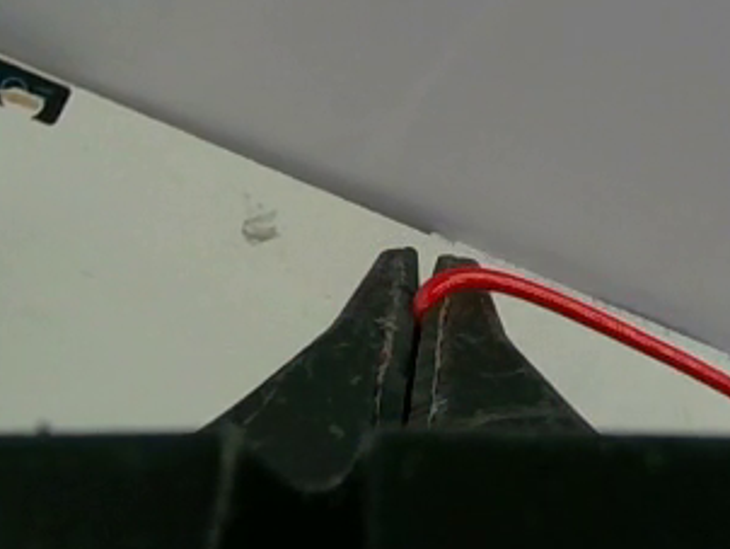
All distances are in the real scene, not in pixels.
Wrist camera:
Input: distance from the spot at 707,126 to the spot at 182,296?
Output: approx. 36.1 centimeters
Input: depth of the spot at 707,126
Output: approx. 59.3 centimeters
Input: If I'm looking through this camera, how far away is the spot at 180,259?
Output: approx. 65.3 centimeters
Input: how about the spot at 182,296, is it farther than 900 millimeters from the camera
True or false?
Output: false
